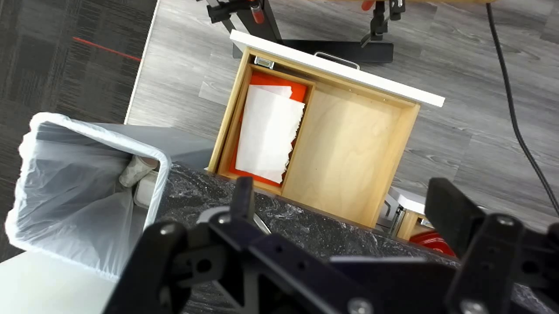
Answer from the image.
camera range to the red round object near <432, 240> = 69.7 cm
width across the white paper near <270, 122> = 12.0 cm
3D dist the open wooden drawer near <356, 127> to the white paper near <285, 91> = 18.1 cm
